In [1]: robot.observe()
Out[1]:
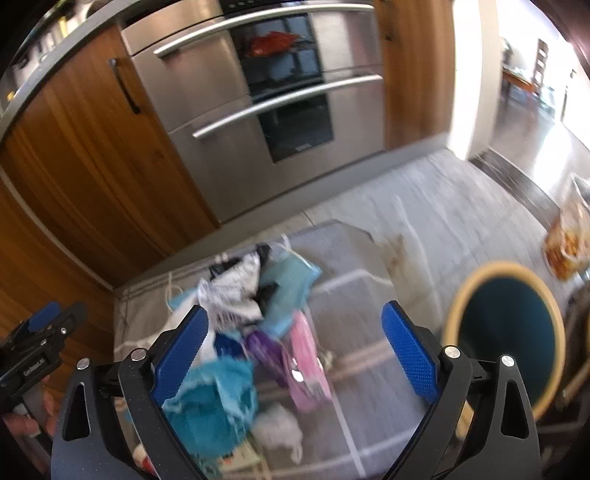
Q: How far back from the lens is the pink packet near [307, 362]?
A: 230 millimeters
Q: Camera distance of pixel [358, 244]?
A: 381 millimeters
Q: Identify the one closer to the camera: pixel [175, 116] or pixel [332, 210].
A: pixel [175, 116]
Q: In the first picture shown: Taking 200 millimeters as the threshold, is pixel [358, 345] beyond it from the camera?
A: yes
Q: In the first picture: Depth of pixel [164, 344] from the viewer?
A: 73 millimeters
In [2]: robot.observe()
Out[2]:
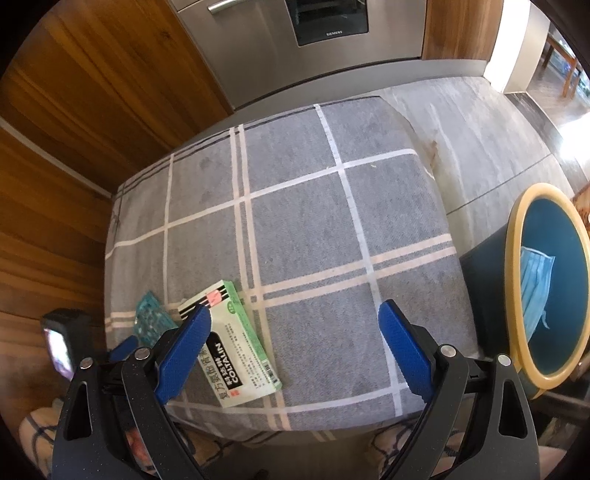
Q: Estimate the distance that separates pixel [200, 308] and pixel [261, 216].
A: 162 millimeters
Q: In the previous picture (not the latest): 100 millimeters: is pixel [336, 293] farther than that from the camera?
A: yes
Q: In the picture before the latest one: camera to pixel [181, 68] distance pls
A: 304 millimeters
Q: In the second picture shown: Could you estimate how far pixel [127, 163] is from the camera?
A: 472 millimeters
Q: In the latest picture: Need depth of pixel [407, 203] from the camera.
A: 216 millimeters
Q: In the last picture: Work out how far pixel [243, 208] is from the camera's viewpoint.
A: 260 millimeters
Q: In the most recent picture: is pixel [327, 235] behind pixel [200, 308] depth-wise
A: yes
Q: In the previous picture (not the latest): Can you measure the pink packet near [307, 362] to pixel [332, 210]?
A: 561 millimeters
